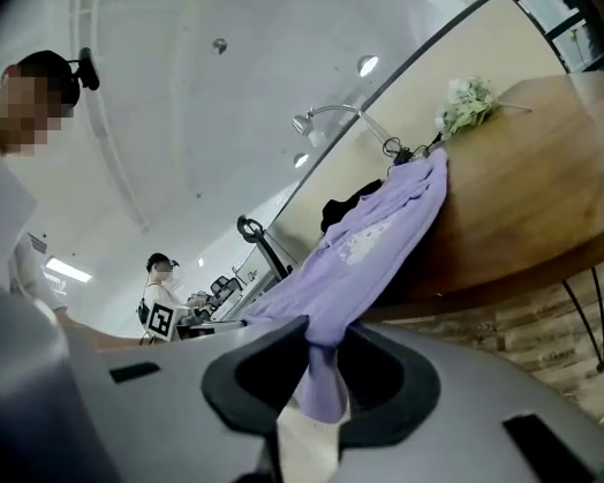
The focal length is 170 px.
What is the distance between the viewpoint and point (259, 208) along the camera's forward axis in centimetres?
542.1

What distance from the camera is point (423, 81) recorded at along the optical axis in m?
0.337

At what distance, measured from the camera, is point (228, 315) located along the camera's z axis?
4.379 feet

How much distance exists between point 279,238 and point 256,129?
3.584 meters

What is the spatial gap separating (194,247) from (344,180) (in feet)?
16.000

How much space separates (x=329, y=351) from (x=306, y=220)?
98.8cm

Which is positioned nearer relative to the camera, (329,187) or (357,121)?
(357,121)

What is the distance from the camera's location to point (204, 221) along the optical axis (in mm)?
4366

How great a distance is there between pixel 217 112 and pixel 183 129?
0.689 m

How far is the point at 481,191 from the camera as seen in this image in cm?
13.5

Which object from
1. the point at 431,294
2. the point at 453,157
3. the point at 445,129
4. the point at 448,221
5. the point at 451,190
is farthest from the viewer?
the point at 445,129

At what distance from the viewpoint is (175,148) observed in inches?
105.79

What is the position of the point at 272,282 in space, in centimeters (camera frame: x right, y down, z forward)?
(-27.2, 37.9, 158.6)

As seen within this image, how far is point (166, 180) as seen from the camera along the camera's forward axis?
3.044m

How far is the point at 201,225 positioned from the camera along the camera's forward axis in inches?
170.97

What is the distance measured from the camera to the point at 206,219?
173.13 inches

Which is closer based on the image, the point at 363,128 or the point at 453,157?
the point at 453,157

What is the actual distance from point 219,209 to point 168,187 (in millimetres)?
1467

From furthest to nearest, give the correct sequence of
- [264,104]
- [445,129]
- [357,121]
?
[264,104], [357,121], [445,129]

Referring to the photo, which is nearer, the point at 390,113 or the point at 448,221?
the point at 448,221

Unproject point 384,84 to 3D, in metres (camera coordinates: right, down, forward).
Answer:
(0.270, -0.547, 0.430)

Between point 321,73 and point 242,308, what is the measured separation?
4767 mm

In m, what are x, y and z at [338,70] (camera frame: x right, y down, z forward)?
(0.741, -4.091, 3.047)
